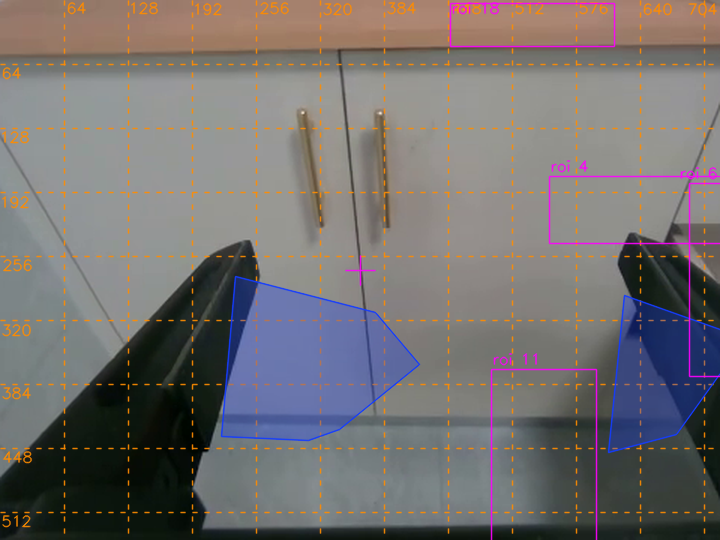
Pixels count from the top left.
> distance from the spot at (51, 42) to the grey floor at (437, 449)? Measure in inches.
My estimate is 32.2 in.
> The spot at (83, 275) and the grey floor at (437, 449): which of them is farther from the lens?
It's the grey floor at (437, 449).
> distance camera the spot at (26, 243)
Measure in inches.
Estimated at 25.8 in.
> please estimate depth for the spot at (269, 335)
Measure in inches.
29.5 in or so.
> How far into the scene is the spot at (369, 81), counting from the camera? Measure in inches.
19.1 in or so.
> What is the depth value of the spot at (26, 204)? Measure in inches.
Approximately 24.9 in.
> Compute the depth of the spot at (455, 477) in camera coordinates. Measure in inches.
Depth: 34.4 in.
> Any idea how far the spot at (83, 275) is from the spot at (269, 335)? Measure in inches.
That's roughly 10.3 in.
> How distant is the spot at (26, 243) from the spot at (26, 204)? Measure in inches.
Roughly 2.1 in in a straight line.
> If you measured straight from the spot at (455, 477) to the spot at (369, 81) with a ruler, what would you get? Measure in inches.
Looks like 27.6 in.
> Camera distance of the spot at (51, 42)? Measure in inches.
The depth is 19.4 in.
